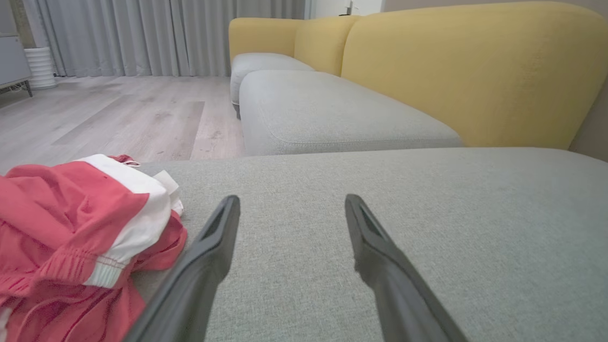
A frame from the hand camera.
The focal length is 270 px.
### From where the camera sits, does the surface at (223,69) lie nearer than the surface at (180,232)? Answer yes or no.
No.

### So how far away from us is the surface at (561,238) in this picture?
10.9 inches.

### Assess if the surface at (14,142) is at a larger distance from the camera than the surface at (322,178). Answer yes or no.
Yes.

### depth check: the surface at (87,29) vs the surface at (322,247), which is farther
The surface at (87,29).

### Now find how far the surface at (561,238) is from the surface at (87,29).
161.8 inches.

